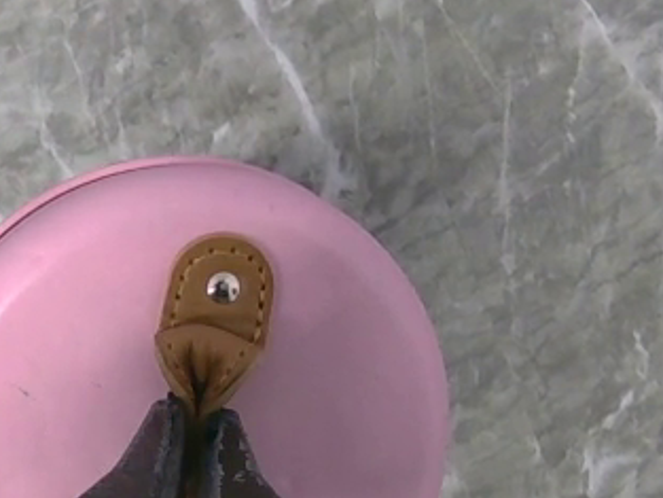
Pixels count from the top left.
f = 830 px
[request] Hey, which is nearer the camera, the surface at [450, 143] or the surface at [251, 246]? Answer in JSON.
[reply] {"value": "surface at [251, 246]"}
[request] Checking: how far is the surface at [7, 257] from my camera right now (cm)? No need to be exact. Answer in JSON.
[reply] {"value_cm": 15}
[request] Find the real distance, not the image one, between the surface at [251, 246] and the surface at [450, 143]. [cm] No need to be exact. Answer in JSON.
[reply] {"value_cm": 19}
